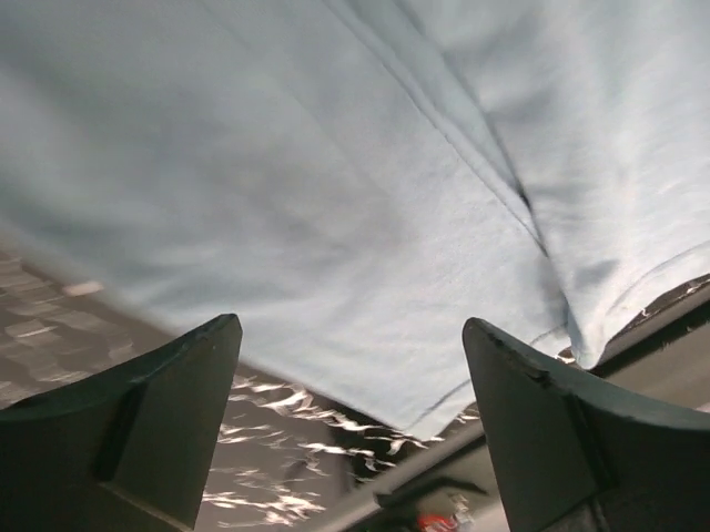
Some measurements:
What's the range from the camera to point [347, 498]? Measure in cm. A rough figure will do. The depth is 38 cm.
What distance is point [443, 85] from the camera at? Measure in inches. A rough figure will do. Somewhere near 6 in.
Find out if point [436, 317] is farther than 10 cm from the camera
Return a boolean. True
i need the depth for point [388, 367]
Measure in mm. Its depth is about 250 mm.
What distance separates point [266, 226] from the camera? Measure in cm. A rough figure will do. 17 cm or so.
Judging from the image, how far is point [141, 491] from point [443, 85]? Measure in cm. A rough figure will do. My estimate is 14 cm.
